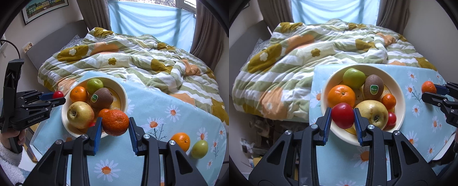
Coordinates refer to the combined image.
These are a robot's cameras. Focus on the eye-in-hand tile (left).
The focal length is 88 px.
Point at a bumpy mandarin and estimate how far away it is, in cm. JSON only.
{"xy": [115, 122], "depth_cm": 10.3}
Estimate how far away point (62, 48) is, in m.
0.90
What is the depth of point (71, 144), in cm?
6.9
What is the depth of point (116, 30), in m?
1.18
